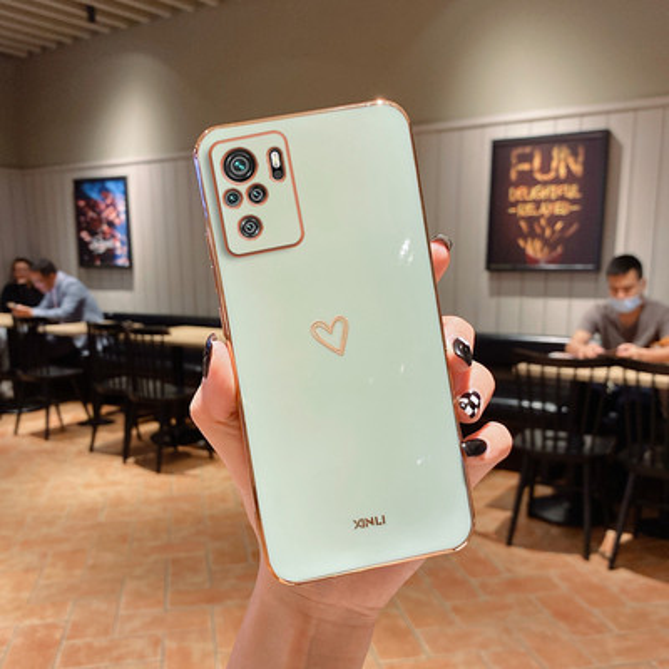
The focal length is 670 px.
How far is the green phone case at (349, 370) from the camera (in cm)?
24.1
